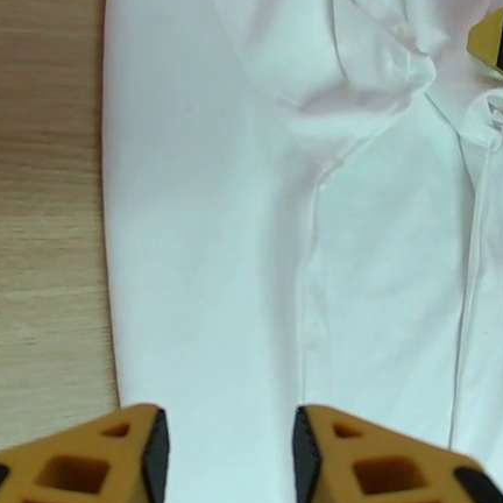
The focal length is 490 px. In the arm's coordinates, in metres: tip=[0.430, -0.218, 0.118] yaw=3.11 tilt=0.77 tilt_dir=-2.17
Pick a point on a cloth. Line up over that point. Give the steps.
Cloth: at (323, 211)
Where the gripper would land: (104, 341)
Offset right in the image ≈ 0.106 m
Offset up in the image ≈ 0.056 m
Image right, in the arm's axes = (cos(yaw), sin(yaw)) = (cos(3.11), sin(3.11)) = (-1.000, 0.032)
Image up, in the arm's axes = (-sin(yaw), cos(yaw)) = (-0.032, -1.000)
Move = offset right × image right + offset up × image up = 0.106 × (-1.000, 0.032) + 0.056 × (-0.032, -1.000) = (-0.108, -0.053) m
Target = tip + move = (0.430, -0.218) + (-0.108, -0.053) = (0.322, -0.271) m
Length of the move = √((-0.108)² + (-0.053)²) = 0.120 m
Lined up before the move (within 0.02 m)? 0.120 ≥ 0.02, so no
